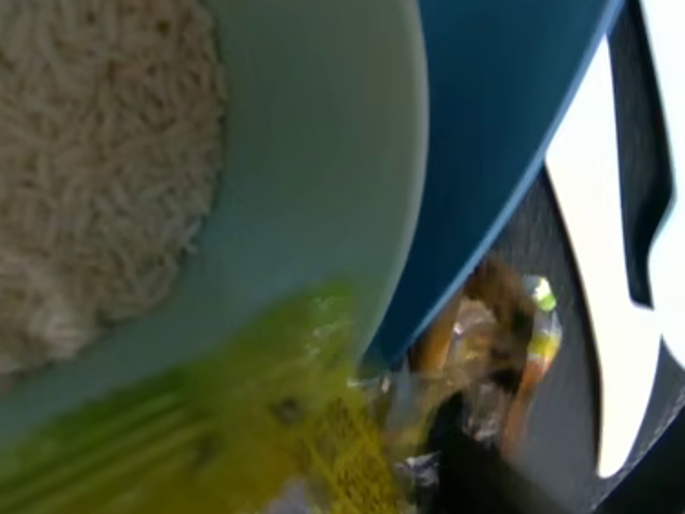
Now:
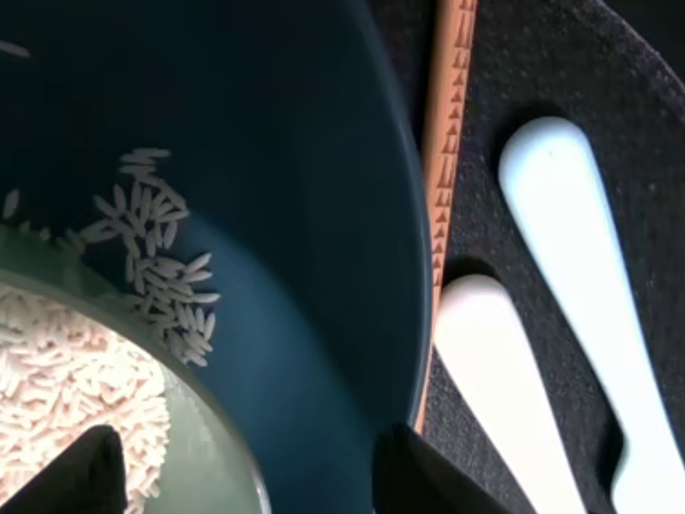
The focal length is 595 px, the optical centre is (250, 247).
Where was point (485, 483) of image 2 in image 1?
[539, 233]
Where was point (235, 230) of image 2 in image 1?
out of view
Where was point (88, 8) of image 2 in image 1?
out of view
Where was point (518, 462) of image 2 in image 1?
[580, 205]
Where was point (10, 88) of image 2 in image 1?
out of view
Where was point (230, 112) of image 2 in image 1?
out of view
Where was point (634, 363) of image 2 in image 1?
out of view
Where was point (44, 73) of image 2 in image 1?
out of view
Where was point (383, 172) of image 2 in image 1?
out of view
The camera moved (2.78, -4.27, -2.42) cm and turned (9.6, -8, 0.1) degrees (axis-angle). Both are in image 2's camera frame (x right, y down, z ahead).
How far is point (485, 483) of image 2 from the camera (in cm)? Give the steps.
In image 1: (539, 233)
Lens distortion: small
Corrected for the turn = (539, 233) rotated by (-9.6, 8, -0.1) degrees = (654, 336)
Parallax in x = 654 - 485 = 169 px
Pixels from centre = 654 - 250 = 404 px
Depth = (focal length * move right - pixels from centre * move ahead) / parallax = (595 * 2.78 - 404 * (-2.42)) / 169 = (1654.1 - (-977.68)) / 169 = 2631.78 / 169 = 15.6 cm
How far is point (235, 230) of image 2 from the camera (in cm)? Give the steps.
In image 1: out of view, so can't triangulate
Depth ~ 11.4 cm
